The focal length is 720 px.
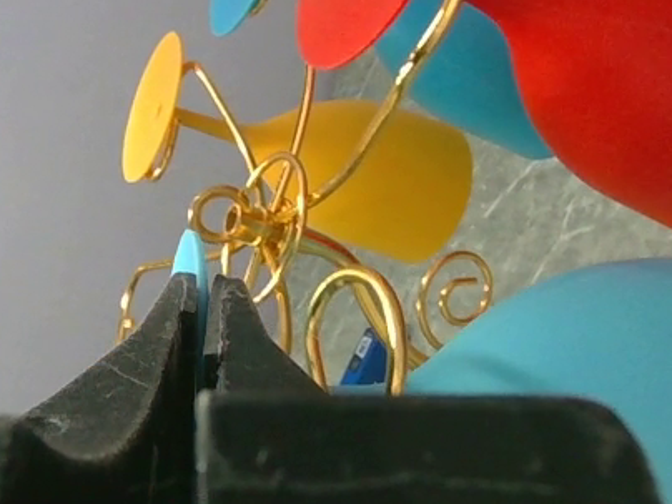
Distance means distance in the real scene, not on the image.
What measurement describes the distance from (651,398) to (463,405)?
136mm

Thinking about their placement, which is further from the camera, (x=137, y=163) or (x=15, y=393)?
(x=15, y=393)

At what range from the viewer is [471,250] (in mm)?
635

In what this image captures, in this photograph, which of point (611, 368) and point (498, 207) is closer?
point (611, 368)

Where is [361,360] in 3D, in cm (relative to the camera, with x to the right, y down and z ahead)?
(2.1, 9.7, 67.0)

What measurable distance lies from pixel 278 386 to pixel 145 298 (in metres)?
0.767

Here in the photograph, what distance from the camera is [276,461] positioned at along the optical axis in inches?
1.27

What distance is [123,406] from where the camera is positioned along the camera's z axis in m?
0.078

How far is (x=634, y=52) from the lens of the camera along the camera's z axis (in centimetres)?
22.7

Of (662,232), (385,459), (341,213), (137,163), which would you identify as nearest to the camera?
(385,459)

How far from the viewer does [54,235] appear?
756mm

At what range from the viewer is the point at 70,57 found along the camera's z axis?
2.426ft

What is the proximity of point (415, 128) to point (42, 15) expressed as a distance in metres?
0.521

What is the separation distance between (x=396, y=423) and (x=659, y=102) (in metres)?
0.223

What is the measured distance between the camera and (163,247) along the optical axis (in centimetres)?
82.4

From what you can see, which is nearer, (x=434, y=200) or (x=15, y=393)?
(x=434, y=200)

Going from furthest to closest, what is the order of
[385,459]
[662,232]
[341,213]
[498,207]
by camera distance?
[498,207] > [662,232] > [341,213] > [385,459]

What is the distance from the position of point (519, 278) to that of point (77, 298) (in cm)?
47.1

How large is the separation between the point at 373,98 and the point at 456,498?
0.793m

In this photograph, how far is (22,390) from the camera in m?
0.763

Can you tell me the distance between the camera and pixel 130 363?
0.305 ft

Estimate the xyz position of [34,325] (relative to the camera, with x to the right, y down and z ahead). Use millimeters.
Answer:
(-330, 81, 760)

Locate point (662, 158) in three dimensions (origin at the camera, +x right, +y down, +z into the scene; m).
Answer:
(0.101, -0.030, 0.238)
